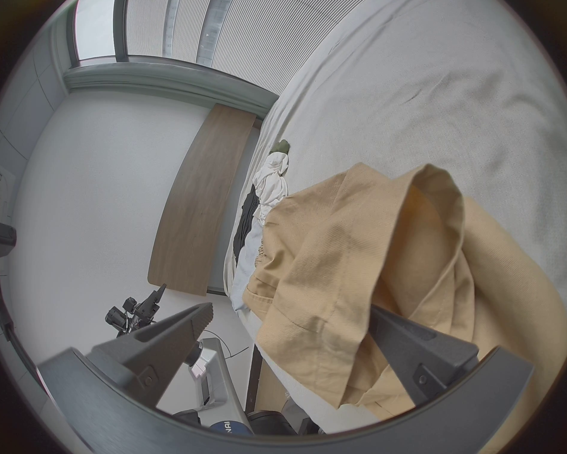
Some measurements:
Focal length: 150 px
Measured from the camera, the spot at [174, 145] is 37.7in away.
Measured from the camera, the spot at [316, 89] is 15.2in away.
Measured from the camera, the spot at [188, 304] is 34.7in away.
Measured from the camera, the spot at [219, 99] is 40.4in away.
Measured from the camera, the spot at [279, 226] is 10.5in away.
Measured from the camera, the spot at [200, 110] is 43.0in away.
